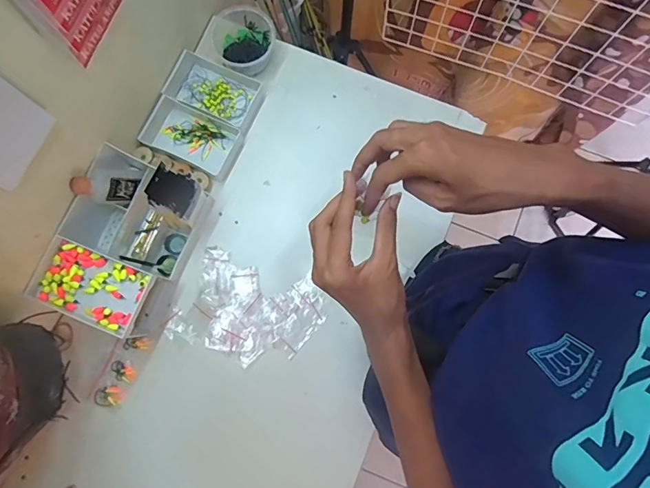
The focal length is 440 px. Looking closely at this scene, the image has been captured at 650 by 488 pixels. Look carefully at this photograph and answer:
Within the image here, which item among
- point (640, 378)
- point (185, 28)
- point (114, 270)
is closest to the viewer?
point (640, 378)

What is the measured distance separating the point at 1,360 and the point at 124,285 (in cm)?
16.4

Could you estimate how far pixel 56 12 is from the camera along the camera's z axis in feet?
1.387

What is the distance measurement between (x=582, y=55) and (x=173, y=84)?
76.2 centimetres

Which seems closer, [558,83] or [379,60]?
[558,83]

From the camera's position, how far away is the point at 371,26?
112.5 cm

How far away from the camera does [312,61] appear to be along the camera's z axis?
2.379 feet

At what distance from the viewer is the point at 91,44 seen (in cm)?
49.5

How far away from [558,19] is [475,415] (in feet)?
2.547

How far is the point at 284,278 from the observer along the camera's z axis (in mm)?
668

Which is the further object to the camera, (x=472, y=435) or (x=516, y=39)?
(x=516, y=39)

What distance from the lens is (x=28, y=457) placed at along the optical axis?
0.621 meters

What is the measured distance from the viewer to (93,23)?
48.1cm

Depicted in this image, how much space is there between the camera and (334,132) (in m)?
0.710

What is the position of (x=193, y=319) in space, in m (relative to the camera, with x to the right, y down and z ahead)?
(-0.198, 0.113, 0.656)

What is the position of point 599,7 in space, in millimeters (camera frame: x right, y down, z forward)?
(459, -394, 730)

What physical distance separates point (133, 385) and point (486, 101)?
3.526ft

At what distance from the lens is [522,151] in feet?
1.076

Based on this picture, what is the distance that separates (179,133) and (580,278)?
0.602m

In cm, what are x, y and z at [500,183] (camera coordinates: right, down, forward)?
(13.0, -4.5, 32.2)

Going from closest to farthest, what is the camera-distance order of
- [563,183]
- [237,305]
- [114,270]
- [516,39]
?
[563,183]
[114,270]
[237,305]
[516,39]

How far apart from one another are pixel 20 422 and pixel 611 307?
0.580 meters

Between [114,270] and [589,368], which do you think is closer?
[589,368]
